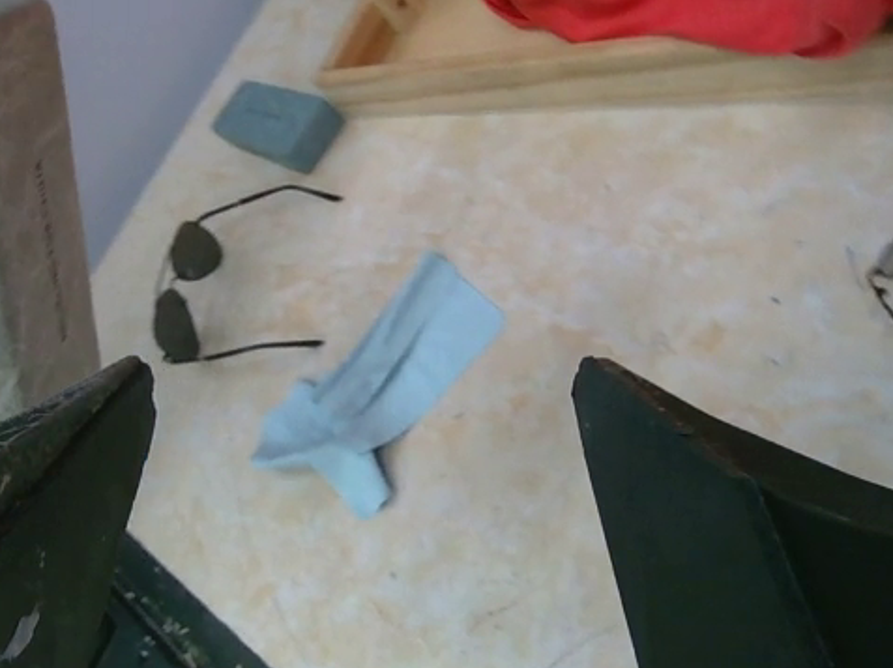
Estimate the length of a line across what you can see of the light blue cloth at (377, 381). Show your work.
Actual size ≈ 16.6 cm
Endpoints: (318, 471), (452, 268)
Size in the image = √((452 - 318)² + (471 - 268)²) = 243 px
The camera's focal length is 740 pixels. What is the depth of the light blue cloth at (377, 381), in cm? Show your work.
Depth = focal length × actual size / size in the image = 740 × 16.6 / 243 = 50.6 cm
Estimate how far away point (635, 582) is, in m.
0.12
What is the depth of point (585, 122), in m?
0.52
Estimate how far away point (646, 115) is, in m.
0.49
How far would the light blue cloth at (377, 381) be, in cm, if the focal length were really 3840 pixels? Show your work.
Depth = focal length × actual size / size in the image = 3840 × 16.6 / 243 = 262.3 cm
